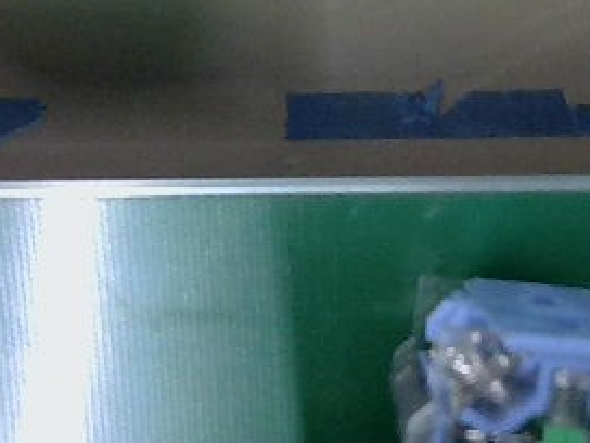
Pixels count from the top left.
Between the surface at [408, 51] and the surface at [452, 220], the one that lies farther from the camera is the surface at [408, 51].
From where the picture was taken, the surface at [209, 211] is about 14.8cm away.
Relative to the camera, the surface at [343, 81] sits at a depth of 21.3cm.
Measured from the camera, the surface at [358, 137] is 21.4cm away.
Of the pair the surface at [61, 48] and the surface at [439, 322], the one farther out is the surface at [61, 48].
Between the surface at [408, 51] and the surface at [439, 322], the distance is 9.1cm.
